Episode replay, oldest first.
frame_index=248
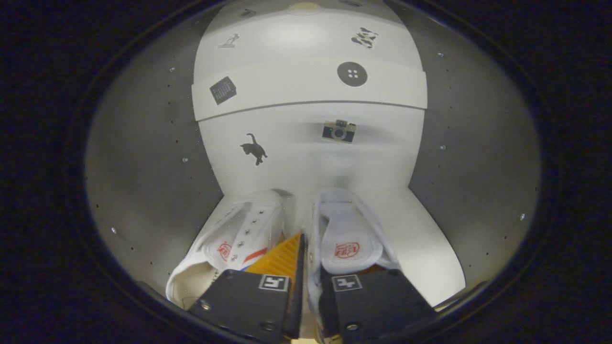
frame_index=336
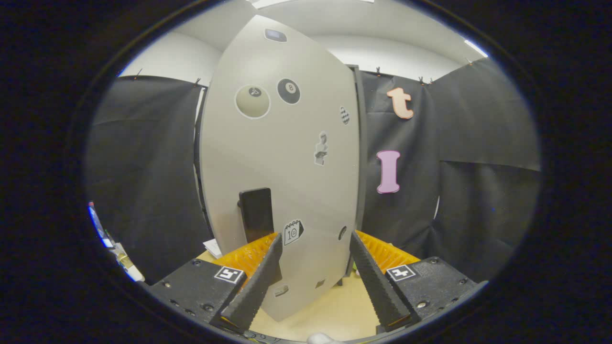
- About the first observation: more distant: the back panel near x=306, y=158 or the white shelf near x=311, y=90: back panel
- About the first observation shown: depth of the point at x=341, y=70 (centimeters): 15.7
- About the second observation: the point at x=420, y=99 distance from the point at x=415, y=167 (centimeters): 59.7
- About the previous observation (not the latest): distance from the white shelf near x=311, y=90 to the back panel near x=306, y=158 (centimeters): 11.2
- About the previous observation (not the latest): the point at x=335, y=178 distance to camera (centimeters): 24.5
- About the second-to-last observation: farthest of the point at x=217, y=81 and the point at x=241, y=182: point at x=241, y=182
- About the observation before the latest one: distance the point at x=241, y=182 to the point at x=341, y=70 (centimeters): 26.0
